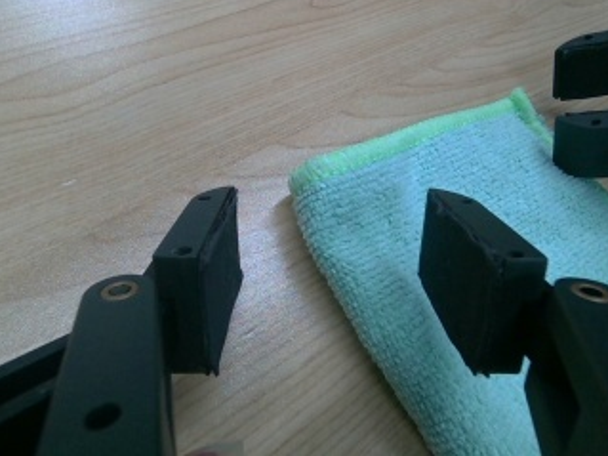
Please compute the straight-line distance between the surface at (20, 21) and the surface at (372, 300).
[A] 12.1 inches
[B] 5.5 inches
B
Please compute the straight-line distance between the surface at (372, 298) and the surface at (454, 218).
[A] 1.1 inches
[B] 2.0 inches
A
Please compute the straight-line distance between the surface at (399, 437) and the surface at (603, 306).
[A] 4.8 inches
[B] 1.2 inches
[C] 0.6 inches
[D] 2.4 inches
D
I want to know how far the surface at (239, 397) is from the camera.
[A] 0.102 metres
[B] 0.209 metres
A
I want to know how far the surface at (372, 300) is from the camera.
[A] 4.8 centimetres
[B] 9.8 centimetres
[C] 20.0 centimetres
B
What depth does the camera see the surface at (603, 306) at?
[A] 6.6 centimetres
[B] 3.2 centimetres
A
